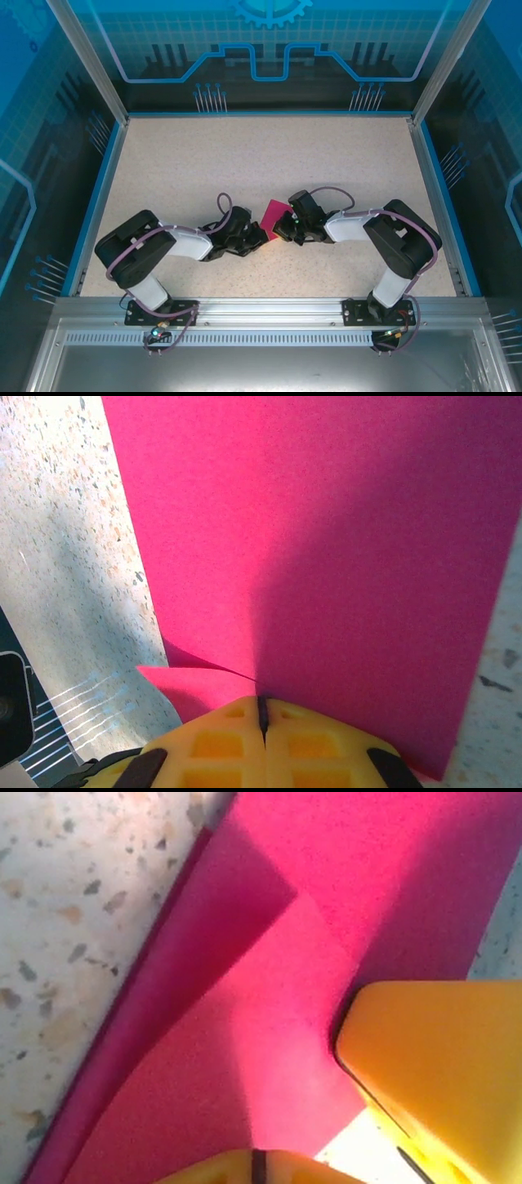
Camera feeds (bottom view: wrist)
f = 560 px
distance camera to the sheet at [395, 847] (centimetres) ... 10.0
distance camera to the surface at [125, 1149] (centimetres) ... 7.2
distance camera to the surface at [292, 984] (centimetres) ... 8.8
